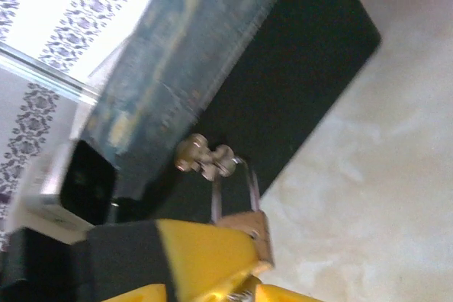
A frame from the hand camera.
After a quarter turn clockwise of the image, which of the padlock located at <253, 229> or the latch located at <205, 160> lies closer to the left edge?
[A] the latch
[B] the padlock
B
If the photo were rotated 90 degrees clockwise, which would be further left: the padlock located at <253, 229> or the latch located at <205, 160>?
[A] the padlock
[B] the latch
A
